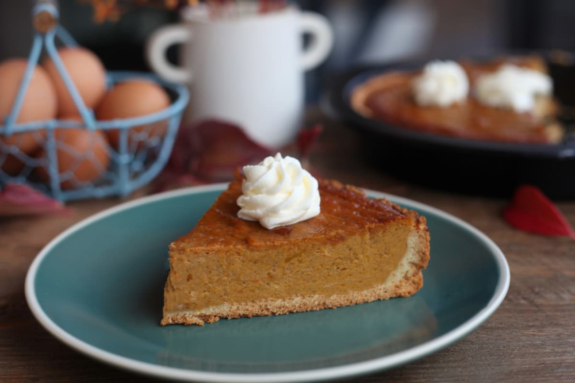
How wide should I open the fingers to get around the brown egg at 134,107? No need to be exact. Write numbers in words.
two inches
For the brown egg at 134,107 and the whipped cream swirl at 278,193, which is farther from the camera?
the brown egg
